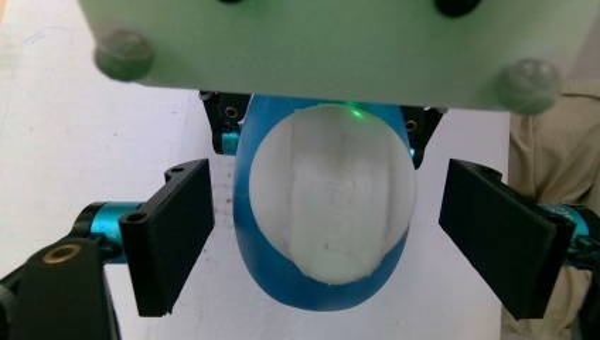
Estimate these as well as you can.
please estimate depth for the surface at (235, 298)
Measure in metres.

0.272 metres.

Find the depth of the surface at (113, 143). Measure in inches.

11.4 inches.

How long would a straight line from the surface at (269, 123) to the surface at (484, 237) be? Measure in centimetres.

7.4 centimetres.

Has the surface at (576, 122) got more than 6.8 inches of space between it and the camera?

Yes.

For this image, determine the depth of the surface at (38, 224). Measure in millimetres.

285 millimetres.

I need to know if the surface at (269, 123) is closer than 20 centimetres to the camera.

Yes.

